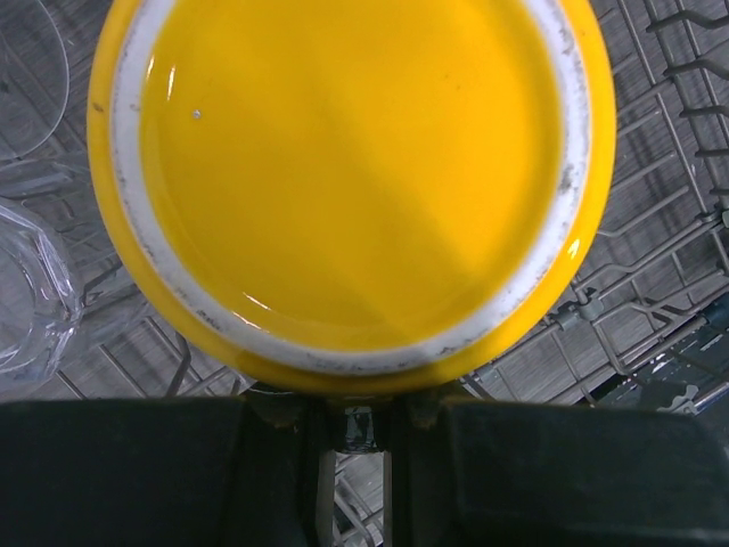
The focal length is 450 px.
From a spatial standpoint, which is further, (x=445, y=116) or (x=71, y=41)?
(x=71, y=41)

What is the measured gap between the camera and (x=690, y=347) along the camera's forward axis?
0.327 m

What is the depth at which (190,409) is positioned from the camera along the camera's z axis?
3.4cm

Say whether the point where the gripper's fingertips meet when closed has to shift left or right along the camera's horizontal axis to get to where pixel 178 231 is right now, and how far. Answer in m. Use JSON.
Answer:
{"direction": "left", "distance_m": 0.026}

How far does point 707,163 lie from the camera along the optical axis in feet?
0.870

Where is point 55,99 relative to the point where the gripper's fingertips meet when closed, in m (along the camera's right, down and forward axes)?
(-0.160, -0.109, 0.081)

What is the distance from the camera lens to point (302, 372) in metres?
0.072

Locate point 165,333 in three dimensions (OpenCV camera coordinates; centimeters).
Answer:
(-11.9, 3.5, 26.6)

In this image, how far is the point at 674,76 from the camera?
0.245 meters

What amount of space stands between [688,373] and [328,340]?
1.203 ft

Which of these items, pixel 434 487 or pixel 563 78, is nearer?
pixel 434 487

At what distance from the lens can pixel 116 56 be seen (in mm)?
60

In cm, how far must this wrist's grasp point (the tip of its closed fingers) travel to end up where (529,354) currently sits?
17.8

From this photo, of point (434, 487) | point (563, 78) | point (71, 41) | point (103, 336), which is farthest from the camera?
point (71, 41)

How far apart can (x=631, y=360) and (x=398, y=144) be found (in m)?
0.280

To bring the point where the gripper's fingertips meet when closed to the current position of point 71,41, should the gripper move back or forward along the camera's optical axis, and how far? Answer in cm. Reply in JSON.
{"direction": "forward", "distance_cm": 7.7}

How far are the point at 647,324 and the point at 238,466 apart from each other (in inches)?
12.48

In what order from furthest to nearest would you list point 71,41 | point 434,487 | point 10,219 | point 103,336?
point 71,41, point 103,336, point 10,219, point 434,487

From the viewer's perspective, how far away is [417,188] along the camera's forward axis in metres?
0.066

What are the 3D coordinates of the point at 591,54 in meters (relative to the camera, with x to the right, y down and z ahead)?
(0.032, -0.031, 0.061)

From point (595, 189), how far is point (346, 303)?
0.041 metres

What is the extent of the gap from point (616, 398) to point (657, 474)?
0.326 metres

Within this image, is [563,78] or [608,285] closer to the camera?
[563,78]

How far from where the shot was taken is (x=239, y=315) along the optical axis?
0.221 feet

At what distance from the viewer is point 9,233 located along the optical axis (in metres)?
0.126

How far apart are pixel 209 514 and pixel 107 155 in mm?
55

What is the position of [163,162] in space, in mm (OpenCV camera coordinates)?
(-30, -17, 65)
